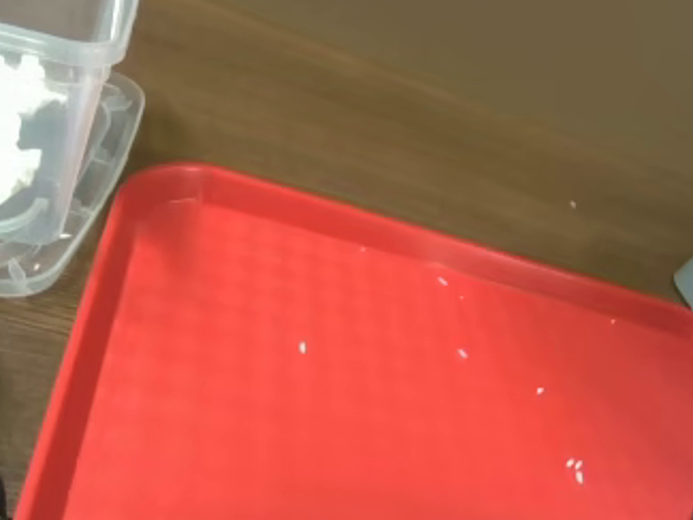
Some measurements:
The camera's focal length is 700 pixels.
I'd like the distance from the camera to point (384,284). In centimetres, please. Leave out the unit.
37.7
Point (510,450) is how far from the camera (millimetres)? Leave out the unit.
322
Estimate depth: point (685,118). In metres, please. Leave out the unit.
0.656
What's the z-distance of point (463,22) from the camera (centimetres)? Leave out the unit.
58.7
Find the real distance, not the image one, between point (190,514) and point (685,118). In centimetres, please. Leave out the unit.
60.5
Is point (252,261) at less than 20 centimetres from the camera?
no
